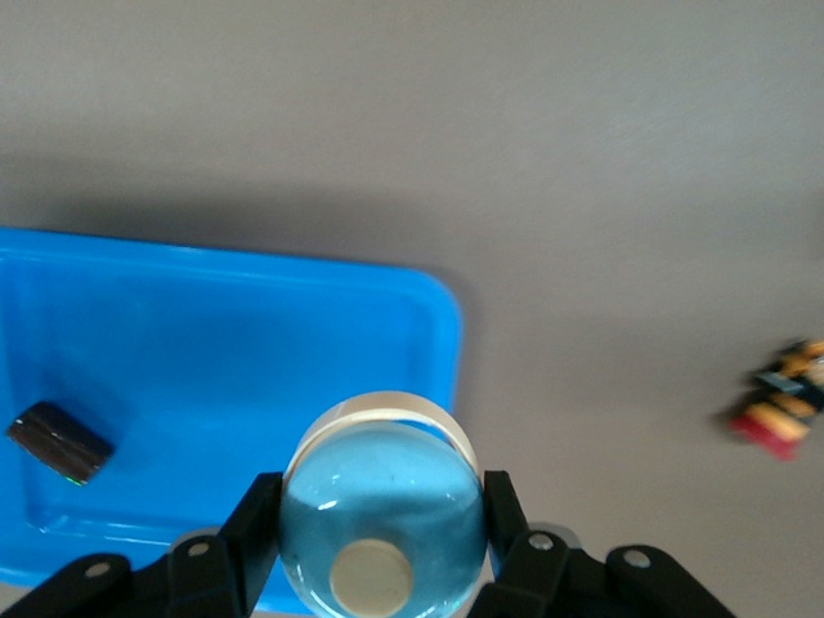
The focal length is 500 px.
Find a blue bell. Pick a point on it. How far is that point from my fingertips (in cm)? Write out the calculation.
Where the fingertips would meet: at (382, 492), depth ~ 16.4 cm
Blue bell: at (383, 515), depth ~ 12.2 cm
Ahead = object depth - fingertip depth = 12.2 - 16.4 = -4.2 cm
Right of the fingertips ~ 0.3 cm
Down from the fingertips ~ -1.0 cm
Straight-line distance = sqrt(ahead**2 + right**2 + down**2) = sqrt((-4.2)**2 + 0.3**2 + (-1.0)**2) = 4.3 cm
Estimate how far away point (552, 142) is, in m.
0.300
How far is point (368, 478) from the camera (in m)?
0.125
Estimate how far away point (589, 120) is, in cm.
29.6
